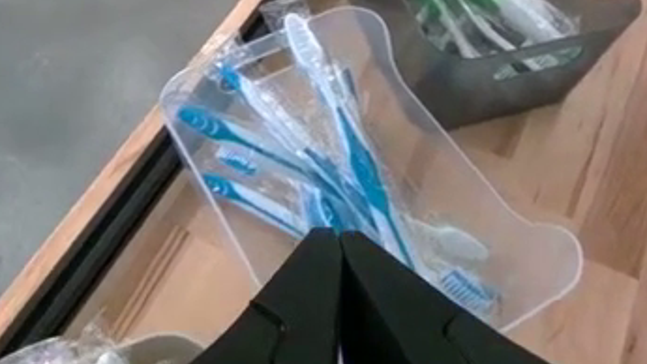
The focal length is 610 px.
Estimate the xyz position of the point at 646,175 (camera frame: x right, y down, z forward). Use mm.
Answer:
(206, -5, 402)

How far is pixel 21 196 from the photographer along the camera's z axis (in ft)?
4.28

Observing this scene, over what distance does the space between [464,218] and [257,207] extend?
126mm

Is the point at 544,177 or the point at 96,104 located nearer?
the point at 544,177

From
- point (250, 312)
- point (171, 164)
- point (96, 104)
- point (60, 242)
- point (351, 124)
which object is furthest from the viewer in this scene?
point (96, 104)

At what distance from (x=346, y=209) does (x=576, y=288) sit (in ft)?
0.49

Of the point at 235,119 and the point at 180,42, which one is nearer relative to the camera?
the point at 235,119

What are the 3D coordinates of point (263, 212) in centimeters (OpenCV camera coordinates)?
(-3.6, 1.8, 36.2)

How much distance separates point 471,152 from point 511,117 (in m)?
0.04

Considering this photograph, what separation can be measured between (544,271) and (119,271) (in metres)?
0.25

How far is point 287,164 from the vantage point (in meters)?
0.32

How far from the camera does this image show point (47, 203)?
4.269ft

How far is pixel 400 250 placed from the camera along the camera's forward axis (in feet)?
1.00

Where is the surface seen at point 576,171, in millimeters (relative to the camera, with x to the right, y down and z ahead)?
(162, -7, 401)

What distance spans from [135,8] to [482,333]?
1706mm

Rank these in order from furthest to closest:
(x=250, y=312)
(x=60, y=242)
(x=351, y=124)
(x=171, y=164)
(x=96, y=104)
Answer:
1. (x=96, y=104)
2. (x=171, y=164)
3. (x=60, y=242)
4. (x=351, y=124)
5. (x=250, y=312)

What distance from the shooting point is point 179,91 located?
0.31m

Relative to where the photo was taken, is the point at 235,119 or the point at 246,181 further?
the point at 246,181

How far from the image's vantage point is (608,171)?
0.40 metres

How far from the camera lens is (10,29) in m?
1.55

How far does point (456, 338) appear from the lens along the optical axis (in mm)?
69

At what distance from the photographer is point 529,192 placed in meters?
0.39

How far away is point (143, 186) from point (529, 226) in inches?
9.30
